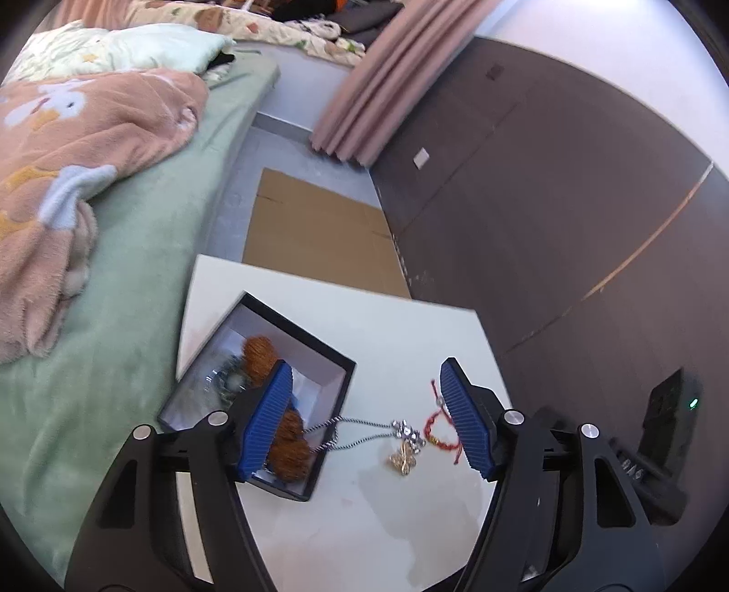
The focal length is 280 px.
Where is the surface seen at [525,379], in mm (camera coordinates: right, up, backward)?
(469, -252, -693)

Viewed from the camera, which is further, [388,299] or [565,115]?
[565,115]

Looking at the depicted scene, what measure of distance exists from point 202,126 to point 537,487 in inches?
23.79

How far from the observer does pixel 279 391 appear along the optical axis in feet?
0.31

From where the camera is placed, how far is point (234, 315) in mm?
200

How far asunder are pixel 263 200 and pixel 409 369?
99.2 cm

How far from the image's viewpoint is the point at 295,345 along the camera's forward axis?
22.3 cm

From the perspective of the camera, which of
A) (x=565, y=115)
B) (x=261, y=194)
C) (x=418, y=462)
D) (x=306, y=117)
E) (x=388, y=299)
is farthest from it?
(x=306, y=117)

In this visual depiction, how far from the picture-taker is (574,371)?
568mm

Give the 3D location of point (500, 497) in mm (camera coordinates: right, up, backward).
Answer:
(30, -45, -44)

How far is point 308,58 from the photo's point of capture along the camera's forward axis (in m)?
1.11

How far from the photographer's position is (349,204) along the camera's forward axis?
4.573 feet

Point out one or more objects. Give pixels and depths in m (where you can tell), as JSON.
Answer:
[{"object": "pink blanket", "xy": [69, 137]}, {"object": "dark wall", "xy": [547, 205], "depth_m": 0.719}, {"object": "red bead bracelet", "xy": [440, 428]}, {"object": "silver chain necklace", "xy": [360, 431]}, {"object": "black jewelry box", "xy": [337, 360], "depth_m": 0.220}, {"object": "green sheet", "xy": [137, 255], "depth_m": 0.214}]

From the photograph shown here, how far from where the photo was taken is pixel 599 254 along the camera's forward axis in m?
0.56

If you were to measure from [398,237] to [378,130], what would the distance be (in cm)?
70.3

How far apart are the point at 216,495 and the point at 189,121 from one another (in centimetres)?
51.9

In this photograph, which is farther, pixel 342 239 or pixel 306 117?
pixel 306 117

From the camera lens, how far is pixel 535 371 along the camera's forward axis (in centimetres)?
67.2
